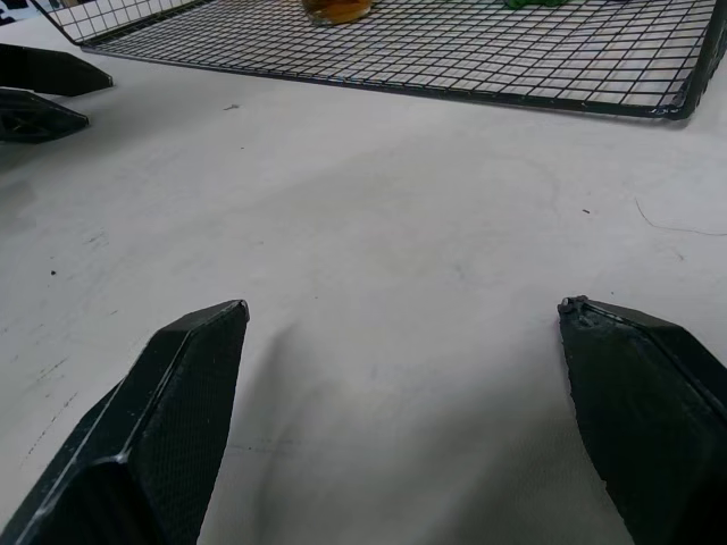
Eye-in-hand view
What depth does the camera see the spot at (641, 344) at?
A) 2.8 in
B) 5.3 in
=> A
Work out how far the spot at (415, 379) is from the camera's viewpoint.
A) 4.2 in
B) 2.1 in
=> A
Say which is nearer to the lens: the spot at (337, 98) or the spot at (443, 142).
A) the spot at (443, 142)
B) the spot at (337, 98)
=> A
